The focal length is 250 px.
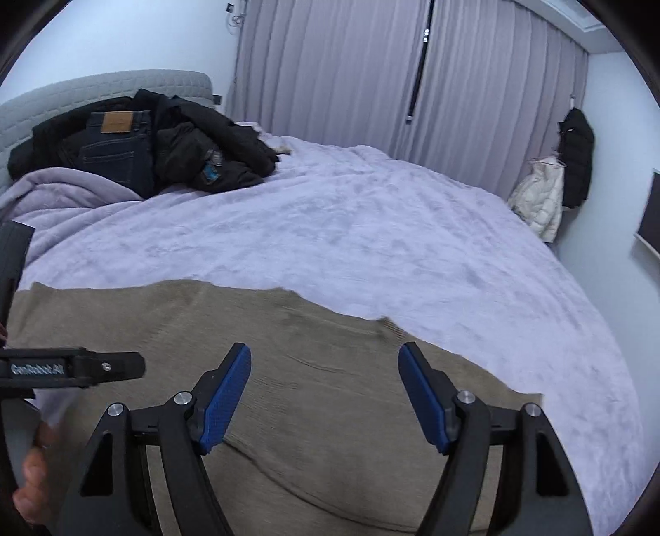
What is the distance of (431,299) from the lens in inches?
13.82

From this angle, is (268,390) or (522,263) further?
(522,263)

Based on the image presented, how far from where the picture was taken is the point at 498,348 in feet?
0.928

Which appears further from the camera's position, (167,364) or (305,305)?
(305,305)

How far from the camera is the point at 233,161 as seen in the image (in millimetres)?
576

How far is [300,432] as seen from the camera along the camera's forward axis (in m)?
0.187

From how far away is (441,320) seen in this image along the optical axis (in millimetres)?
318

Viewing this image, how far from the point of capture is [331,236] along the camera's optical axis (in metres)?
0.451

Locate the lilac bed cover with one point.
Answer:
(371, 231)

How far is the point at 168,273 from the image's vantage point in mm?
316

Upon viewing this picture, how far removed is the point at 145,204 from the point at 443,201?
0.869m

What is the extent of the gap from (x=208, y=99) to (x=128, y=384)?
5.820 ft

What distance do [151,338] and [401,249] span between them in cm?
42.2

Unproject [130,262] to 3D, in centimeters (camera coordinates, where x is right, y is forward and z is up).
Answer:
(-30.6, 31.8, 3.0)

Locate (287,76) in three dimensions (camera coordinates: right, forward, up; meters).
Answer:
(-0.260, 1.395, 1.511)

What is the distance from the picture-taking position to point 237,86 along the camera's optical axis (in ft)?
5.123

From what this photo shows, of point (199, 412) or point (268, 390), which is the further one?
point (268, 390)

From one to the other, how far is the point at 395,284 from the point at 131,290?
0.378m
